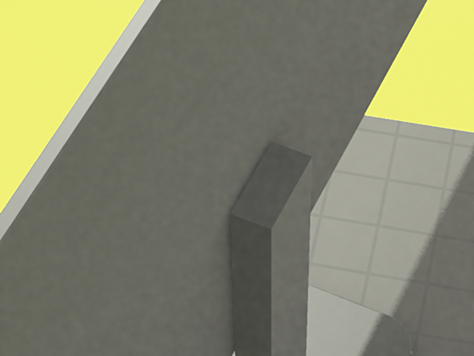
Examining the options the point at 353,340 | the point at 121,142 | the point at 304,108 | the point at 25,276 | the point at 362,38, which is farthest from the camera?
the point at 353,340

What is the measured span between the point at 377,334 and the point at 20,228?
57.6 centimetres

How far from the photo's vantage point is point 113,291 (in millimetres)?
830

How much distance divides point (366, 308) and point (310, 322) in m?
0.041

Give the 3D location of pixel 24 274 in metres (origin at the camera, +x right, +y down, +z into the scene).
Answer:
(-0.087, 0.039, 0.716)

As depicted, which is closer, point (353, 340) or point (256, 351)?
point (256, 351)

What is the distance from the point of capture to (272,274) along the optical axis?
99.8cm

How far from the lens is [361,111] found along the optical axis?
1.189 metres

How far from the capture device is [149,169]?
817 mm

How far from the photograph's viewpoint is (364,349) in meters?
1.226

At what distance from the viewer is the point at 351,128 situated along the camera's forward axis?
1178 mm

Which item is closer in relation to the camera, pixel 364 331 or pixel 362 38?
pixel 362 38

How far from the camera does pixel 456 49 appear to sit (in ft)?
7.386

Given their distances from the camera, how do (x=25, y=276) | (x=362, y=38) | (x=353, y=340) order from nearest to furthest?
1. (x=25, y=276)
2. (x=362, y=38)
3. (x=353, y=340)

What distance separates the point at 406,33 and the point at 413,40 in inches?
40.73

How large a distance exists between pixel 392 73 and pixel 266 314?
122.7cm

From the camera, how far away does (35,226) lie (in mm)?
710

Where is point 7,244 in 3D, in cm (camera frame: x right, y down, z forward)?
(-9.0, 2.6, 68.8)

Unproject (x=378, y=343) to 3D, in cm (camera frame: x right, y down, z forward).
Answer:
(10.0, 11.6, 122.9)

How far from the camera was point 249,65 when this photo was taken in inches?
35.77

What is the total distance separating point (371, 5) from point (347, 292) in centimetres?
24.8

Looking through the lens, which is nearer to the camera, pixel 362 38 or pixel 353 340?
pixel 362 38

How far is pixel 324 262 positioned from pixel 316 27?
0.314m
